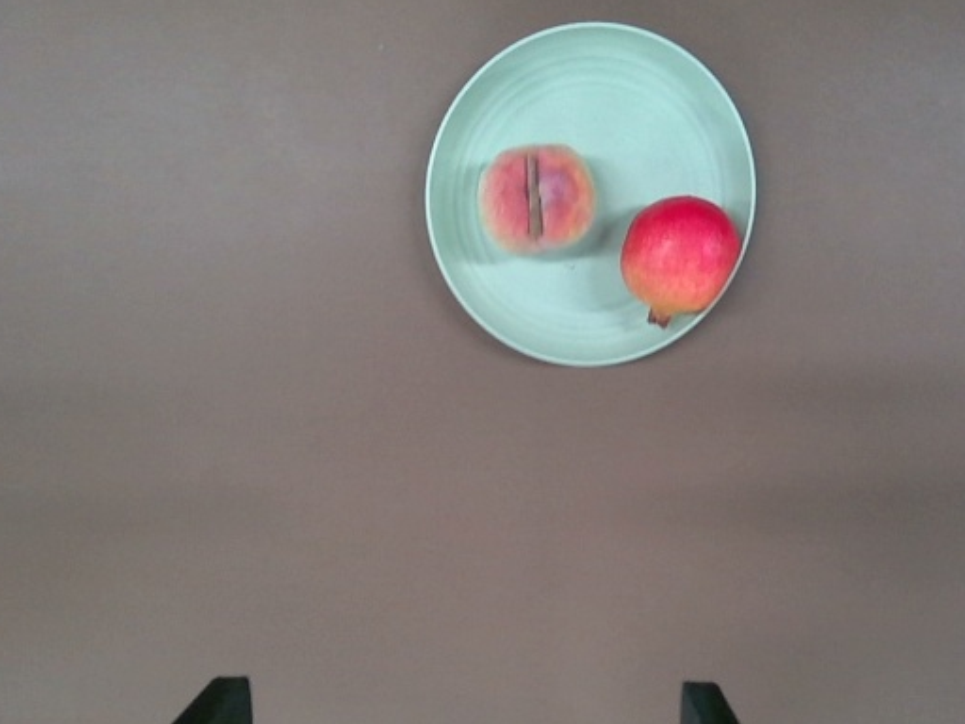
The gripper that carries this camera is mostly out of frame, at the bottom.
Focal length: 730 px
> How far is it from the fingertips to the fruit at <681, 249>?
36.3 centimeters.
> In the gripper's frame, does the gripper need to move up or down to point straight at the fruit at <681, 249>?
Up.
